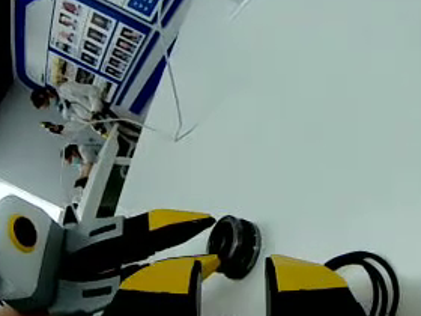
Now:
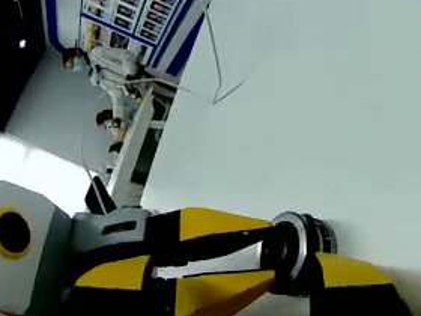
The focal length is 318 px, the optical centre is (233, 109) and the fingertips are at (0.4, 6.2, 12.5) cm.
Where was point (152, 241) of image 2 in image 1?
[129, 235]
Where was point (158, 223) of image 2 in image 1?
[132, 223]
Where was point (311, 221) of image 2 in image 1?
[243, 223]
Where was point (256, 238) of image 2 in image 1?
[202, 227]
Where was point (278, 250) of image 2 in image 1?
[219, 241]
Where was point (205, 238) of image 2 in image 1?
[167, 227]
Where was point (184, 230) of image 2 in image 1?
[151, 224]
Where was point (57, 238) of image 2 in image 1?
[55, 240]
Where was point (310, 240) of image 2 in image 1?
[242, 235]
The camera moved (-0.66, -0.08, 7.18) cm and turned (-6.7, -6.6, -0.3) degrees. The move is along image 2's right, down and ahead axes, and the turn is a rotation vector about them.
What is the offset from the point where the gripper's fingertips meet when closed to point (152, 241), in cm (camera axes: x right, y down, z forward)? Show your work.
Same point in image 1: (129, 235)
Lens distortion: too large to triangulate
Depth: about 15.4 cm
Right of the camera: about -4.2 cm
Down from the camera: about 7.0 cm
Offset = (right, down, depth) - fingertips = (-4.2, 7.0, 15.4) - (0.4, 6.2, 12.5) = (-4.6, 0.8, 2.9) cm
Between the fingers? no
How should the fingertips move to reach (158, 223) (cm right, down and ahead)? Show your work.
Same point in image 1: (132, 223)
Lens distortion: too large to triangulate
Depth: about 16.2 cm
Right of the camera: about -4.0 cm
Down from the camera: about 6.2 cm
Offset = (right, down, depth) - fingertips = (-4.0, 6.2, 16.2) - (0.4, 6.2, 12.5) = (-4.4, 0.0, 3.7) cm
Between the fingers? no
